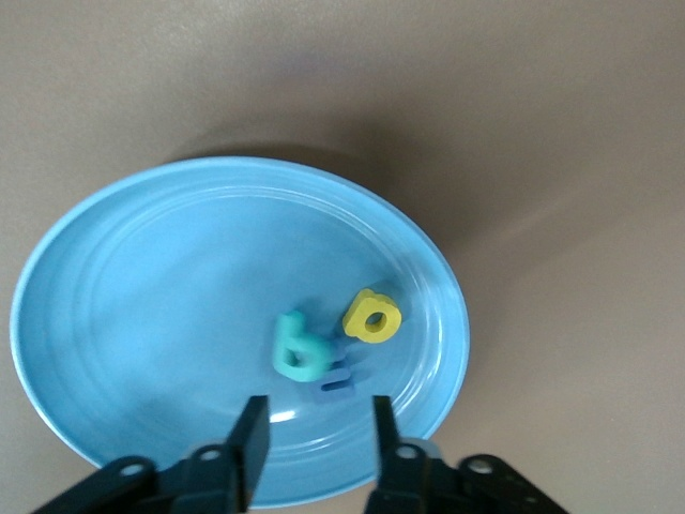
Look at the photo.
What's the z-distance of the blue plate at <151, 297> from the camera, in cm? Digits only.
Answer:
18.8
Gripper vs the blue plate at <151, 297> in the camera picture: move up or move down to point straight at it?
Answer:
up
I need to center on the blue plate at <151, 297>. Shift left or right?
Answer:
left
